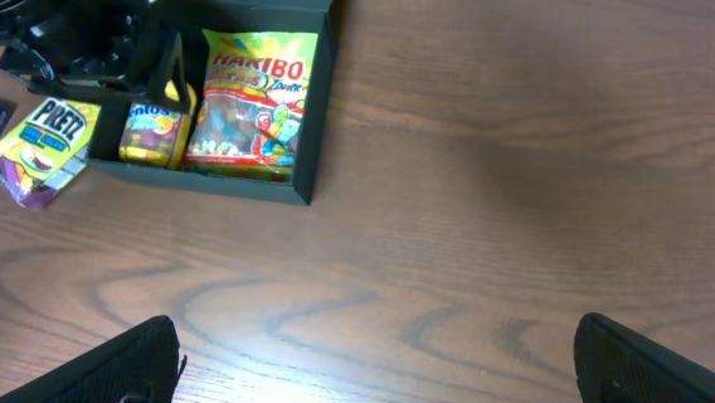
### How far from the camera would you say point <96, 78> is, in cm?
about 28.8 cm

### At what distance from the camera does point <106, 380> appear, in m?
about 0.078 m

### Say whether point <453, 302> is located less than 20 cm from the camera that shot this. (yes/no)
no

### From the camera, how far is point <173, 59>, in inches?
about 12.8 in

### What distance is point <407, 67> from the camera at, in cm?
about 46.7 cm

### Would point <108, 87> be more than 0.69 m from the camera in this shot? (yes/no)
no

